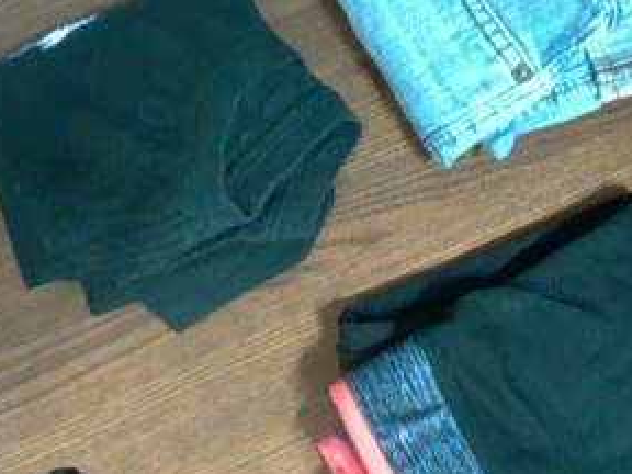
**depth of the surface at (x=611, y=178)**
Approximately 35.6 centimeters.

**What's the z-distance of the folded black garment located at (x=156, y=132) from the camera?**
Approximately 35.6 centimeters.

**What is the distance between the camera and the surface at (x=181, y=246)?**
Approximately 34.6 centimeters.

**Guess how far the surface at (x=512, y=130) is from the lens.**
Approximately 34.1 centimeters.

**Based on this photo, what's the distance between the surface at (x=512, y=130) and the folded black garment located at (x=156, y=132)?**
Approximately 17.1 centimeters.

